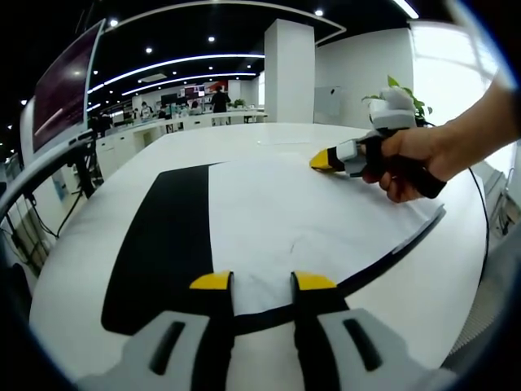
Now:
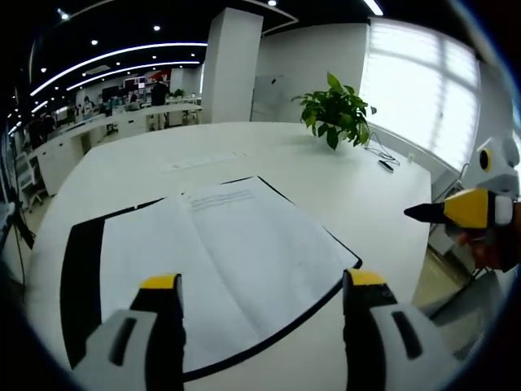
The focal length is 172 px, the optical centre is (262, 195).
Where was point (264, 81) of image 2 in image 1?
[322, 91]
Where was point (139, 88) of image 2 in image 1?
[199, 96]
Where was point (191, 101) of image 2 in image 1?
[252, 110]
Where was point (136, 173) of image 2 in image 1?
[231, 144]
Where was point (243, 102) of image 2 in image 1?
[305, 110]
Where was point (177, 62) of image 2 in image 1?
[234, 73]
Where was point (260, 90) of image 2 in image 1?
[319, 99]
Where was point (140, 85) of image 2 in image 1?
[200, 93]
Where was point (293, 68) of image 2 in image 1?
[349, 77]
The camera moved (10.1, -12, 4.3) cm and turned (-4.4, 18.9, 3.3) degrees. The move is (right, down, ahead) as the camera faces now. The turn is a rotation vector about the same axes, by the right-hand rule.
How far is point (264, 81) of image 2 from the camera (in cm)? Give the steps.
In image 1: (322, 91)
Lens distortion: too large to triangulate
Depth ≈ 293.0 cm
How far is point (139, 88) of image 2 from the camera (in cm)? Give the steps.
In image 1: (199, 96)
Lens distortion: too large to triangulate
Depth ≈ 301.2 cm
